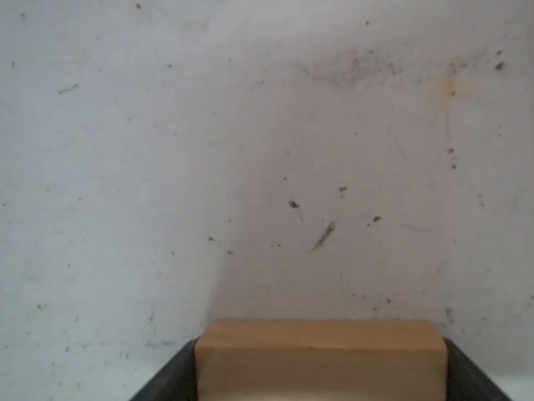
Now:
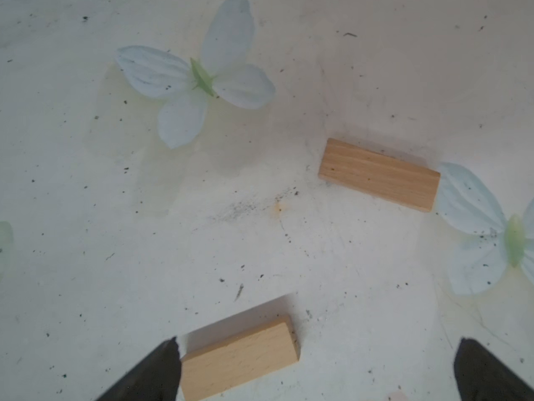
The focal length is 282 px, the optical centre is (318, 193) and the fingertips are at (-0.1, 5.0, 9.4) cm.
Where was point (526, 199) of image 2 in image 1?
out of view
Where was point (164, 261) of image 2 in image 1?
[183, 133]
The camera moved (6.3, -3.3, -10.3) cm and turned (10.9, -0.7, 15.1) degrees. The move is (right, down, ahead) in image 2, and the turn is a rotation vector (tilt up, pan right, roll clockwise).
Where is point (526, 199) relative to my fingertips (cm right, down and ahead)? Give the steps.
Match in image 1: out of view, so can't triangulate
Estimated depth ~ 19.0 cm
Right of the camera = (x - centre x) * depth / focal length = (526 - 318) * 19.0 / 282 = 14.0 cm
Down from the camera = (y - centre y) * depth / focal length = (199 - 193) * 19.0 / 282 = 0.4 cm
Offset = (right, down, depth) - fingertips = (14.0, 0.4, 19.0) - (-0.1, 5.0, 9.4) = (14.1, -4.6, 9.6) cm
Would closing now pinch that exact spot? no
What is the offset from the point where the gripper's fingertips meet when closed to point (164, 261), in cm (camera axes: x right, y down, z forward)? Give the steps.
Match in image 1: (183, 133)
Lens distortion: small, but non-square pixels can throw off triangulation
Estimated depth ~ 19.7 cm
Right of the camera ~ -10.7 cm
Down from the camera ~ 4.4 cm
Offset = (right, down, depth) - fingertips = (-10.7, 4.4, 19.7) - (-0.1, 5.0, 9.4) = (-10.6, -0.6, 10.3) cm
Would closing now pinch that exact spot? no
